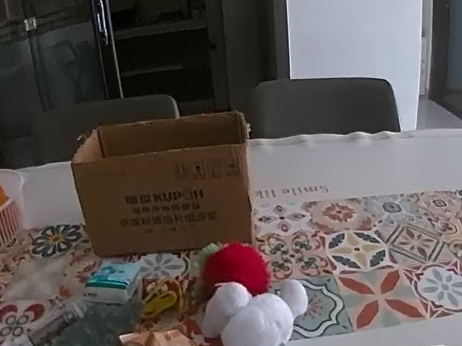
What horizontal direction, left or right, takes the cardboard box at (x=165, y=184) to the white plush toy at (x=252, y=328) in this picture? right
Is the width of the cardboard box at (x=165, y=184) greater than 57 cm? (yes/no) no
Moving the cardboard box at (x=165, y=184) toward the white plush toy at (x=252, y=328): up or down, as seen in the picture? down
